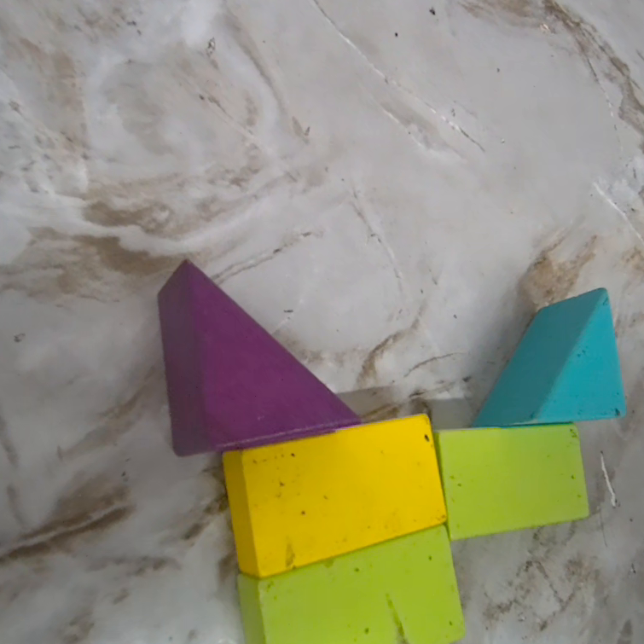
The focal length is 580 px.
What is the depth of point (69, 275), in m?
0.15
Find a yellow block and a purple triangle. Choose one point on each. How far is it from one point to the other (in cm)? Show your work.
Yellow block: pixel (345, 490), depth ≈ 15.3 cm
Purple triangle: pixel (243, 394), depth ≈ 13.0 cm
Difference across the image ≈ 3.6 cm
Depth difference = 15.3 - 13.0 = 2.3 cm
Distance = √(difference across the image² + depth difference²) = √(3.6² + 2.3²) = 4.3 cm
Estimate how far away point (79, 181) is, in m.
0.15
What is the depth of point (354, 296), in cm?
18.4
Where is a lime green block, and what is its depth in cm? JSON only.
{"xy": [328, 615], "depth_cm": 14.5}
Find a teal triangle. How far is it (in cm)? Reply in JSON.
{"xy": [561, 376], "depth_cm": 17.7}
